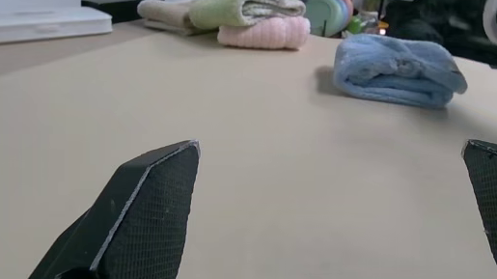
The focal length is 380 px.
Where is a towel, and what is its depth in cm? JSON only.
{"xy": [399, 69], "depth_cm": 43.5}
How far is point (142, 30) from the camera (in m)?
0.653
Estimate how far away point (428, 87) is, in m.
0.429
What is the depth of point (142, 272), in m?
0.068
